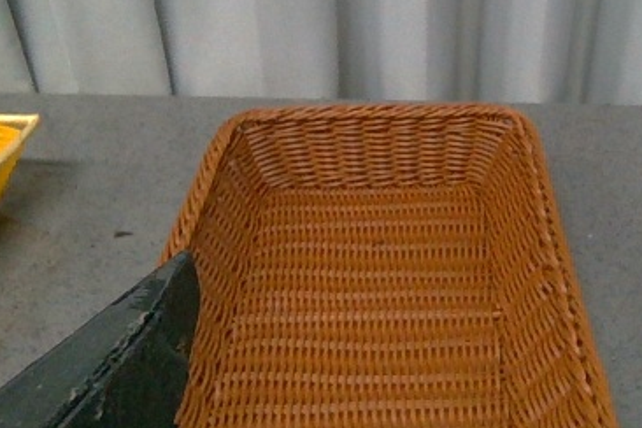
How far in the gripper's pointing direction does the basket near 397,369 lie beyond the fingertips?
8.0 in

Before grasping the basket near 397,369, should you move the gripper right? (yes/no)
No

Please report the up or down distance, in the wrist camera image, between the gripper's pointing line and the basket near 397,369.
Down: 10.4 in

